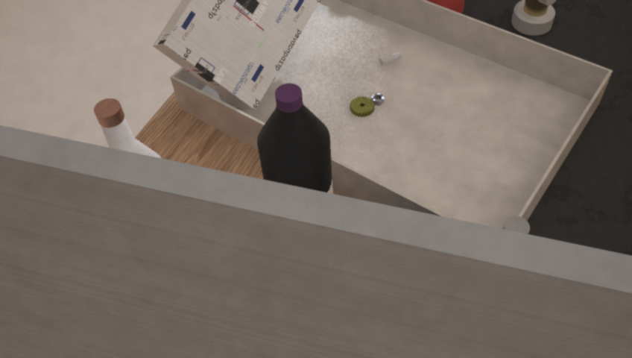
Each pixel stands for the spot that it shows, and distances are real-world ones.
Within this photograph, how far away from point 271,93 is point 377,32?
0.249 meters

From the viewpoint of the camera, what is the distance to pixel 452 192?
1.015 metres

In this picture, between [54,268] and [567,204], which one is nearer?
[54,268]

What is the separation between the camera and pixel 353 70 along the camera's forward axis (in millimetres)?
1193

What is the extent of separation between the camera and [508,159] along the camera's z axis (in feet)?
3.447

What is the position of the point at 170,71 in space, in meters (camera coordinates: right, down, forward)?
(-0.548, -0.402, 2.481)

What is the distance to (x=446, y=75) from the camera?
1.173 m

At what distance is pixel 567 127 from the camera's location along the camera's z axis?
3.563 ft

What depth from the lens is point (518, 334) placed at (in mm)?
351

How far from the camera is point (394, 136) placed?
1.091 metres

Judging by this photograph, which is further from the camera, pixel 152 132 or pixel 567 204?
pixel 152 132

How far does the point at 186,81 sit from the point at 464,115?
477 mm

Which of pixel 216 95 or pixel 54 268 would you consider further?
pixel 216 95

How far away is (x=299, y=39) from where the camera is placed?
1.251 m

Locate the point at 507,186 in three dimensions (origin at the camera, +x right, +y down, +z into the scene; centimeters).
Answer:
(29.5, 1.1, 101.8)

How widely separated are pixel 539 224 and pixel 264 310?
66.6 centimetres

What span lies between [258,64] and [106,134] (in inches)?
13.85
